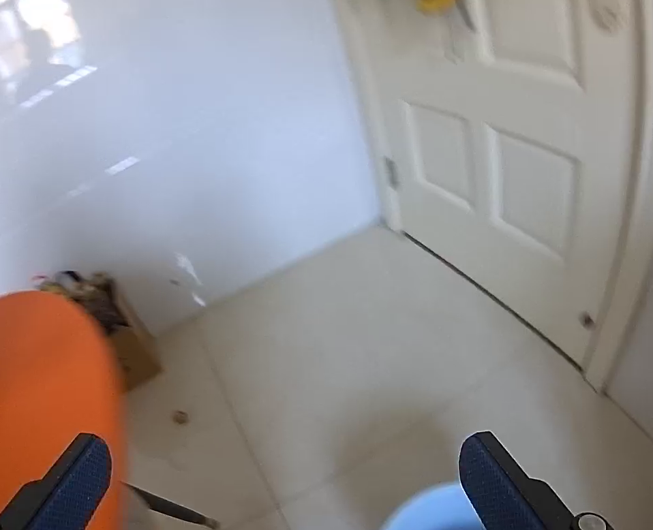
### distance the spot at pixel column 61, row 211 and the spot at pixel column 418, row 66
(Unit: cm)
The distance separating the spot at pixel column 61, row 211 and the spot at pixel column 418, row 66 is roughly 107.4 centimetres.

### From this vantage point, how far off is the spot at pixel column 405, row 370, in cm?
The image puts the spot at pixel column 405, row 370 at a depth of 107.2 centimetres.

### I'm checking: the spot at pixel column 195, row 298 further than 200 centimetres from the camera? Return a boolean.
false

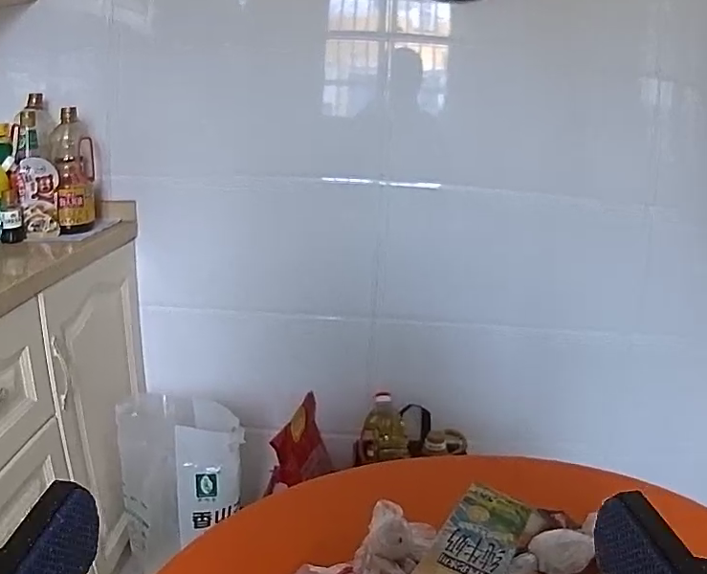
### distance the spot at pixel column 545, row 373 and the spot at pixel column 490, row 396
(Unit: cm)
The distance separating the spot at pixel column 545, row 373 and the spot at pixel column 490, row 396 is roughly 13.7 centimetres.

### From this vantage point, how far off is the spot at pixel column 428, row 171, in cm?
The image puts the spot at pixel column 428, row 171 at a depth of 119.3 centimetres.

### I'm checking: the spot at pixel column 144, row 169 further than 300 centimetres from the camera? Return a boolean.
false

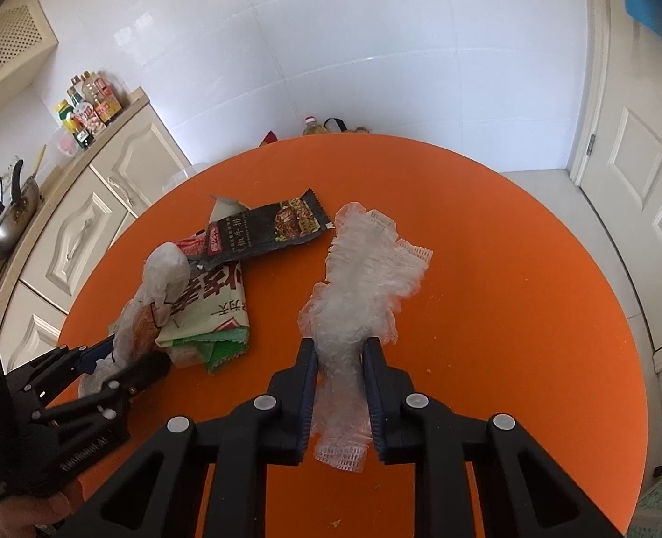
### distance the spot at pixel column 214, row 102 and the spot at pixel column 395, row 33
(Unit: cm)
The distance separating the spot at pixel column 214, row 102 and the spot at pixel column 395, row 33 is roughly 69.3 centimetres.

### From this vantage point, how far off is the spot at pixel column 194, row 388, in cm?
The image puts the spot at pixel column 194, row 388 at a depth of 15.9 centimetres.

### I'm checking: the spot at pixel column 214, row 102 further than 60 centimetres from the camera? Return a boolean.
true

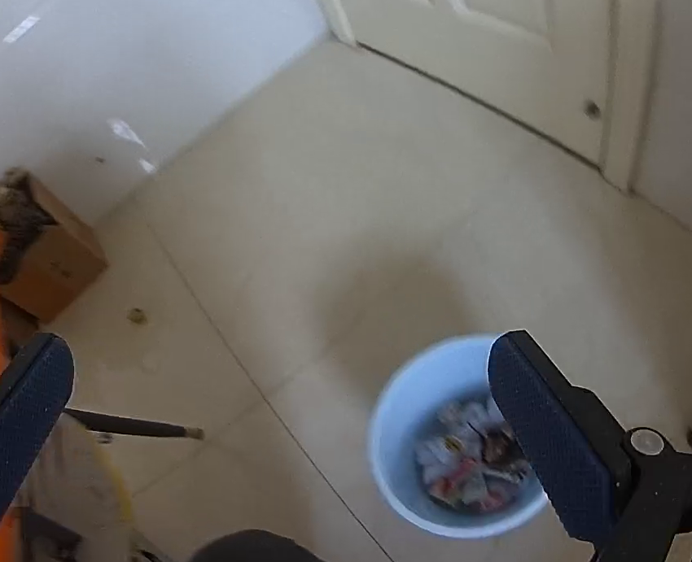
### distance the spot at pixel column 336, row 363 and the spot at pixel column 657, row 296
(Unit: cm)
The distance separating the spot at pixel column 336, row 363 and the spot at pixel column 657, row 296 is roughly 62.9 centimetres.

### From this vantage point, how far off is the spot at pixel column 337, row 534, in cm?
The image puts the spot at pixel column 337, row 534 at a depth of 79.4 centimetres.

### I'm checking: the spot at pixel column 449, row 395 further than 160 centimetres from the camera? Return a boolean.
false

